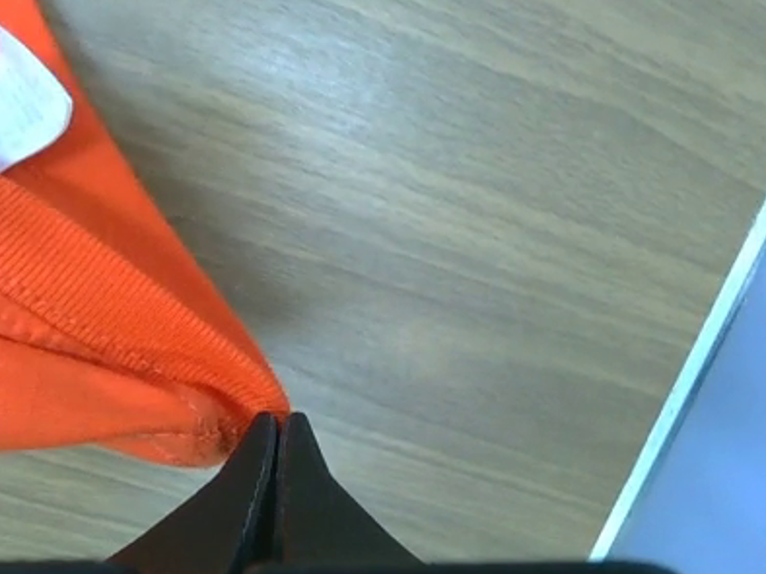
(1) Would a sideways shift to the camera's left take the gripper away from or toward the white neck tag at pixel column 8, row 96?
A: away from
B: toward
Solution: B
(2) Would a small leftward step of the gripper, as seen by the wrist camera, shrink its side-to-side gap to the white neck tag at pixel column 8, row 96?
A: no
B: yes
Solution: B
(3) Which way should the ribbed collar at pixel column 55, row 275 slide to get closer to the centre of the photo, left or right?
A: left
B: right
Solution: B
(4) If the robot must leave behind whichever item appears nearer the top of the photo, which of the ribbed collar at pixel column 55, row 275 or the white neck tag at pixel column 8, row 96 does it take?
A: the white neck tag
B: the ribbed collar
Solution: B
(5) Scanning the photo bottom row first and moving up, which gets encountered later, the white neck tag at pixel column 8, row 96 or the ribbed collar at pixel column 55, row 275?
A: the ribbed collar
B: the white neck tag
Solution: B
